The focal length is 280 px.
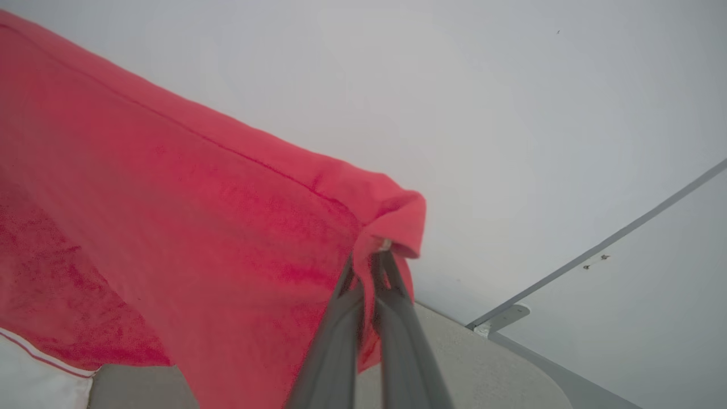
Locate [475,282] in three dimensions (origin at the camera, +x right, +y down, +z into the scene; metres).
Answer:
(0.229, 0.159, 0.568)

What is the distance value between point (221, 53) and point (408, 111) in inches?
11.14

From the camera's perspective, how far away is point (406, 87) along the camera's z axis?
36.1cm

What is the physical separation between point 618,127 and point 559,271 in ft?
0.895

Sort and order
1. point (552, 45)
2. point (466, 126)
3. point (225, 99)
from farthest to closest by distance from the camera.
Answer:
point (225, 99) → point (466, 126) → point (552, 45)

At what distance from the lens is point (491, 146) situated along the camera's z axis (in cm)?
38.1

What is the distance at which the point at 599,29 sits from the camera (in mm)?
273

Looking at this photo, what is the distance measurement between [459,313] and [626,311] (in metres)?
0.331

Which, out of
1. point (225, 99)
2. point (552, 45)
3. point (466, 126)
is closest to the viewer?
point (552, 45)

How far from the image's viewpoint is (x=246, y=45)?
384mm

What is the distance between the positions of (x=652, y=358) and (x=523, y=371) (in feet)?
1.536

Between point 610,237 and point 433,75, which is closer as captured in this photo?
point 433,75

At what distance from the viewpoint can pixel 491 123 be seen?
36.2 centimetres

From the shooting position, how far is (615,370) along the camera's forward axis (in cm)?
69.2

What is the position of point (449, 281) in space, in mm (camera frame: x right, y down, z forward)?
(183, 164, 591)

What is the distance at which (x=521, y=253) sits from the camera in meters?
0.492

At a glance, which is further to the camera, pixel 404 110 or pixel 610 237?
pixel 610 237

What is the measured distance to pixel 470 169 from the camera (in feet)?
1.351

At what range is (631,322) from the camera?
0.569 meters

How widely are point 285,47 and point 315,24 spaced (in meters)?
0.054

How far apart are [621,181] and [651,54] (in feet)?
0.537

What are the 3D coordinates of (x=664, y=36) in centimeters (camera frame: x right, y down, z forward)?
(29.2, -16.2, 25.3)

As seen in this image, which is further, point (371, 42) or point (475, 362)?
point (475, 362)
